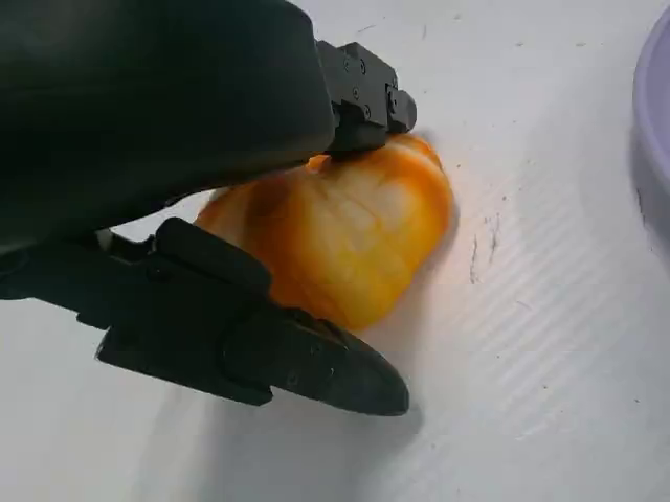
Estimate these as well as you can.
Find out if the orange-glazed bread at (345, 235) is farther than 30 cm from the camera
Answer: No.
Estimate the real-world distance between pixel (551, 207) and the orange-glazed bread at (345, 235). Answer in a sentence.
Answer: That's roughly 7.6 cm.
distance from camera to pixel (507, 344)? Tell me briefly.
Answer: 12.5 cm.
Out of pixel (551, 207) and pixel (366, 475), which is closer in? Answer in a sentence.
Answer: Pixel (366, 475) is the nearer one.
